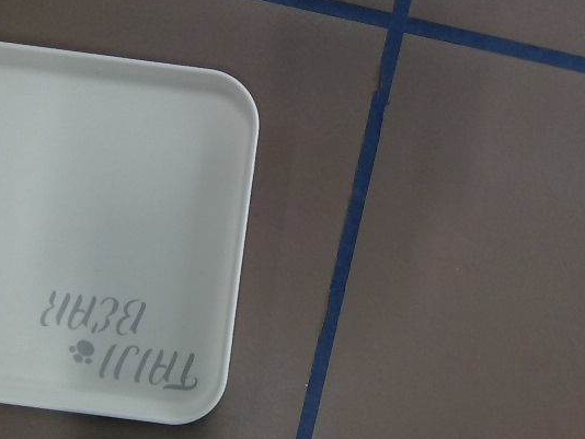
**Q: distance between the spot at (239, 305) and the spot at (357, 170)? Give it in metres.**
0.117 m

**Roughly how far is the spot at (140, 180) from the spot at (368, 122) in the actual scene? Give it in metres.**
0.151 m

**Please determine how far apart the spot at (296, 113) and the spot at (286, 207) are. Give it in metres.**
0.061 m

**What depth would a depth sensor at the camera report for the spot at (377, 369)? Give it in metres.**
0.332 m

**Tell me the distance from the viewpoint to the spot at (286, 207). Give it in metres.**
0.328 m

